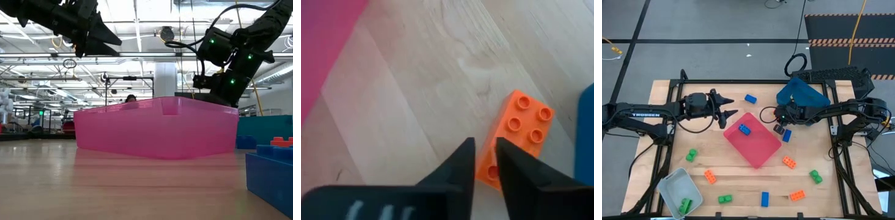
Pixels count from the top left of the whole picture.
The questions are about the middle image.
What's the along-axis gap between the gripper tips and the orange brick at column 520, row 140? About 1.1 cm.
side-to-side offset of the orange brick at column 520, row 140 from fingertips Right by 2.2 cm.
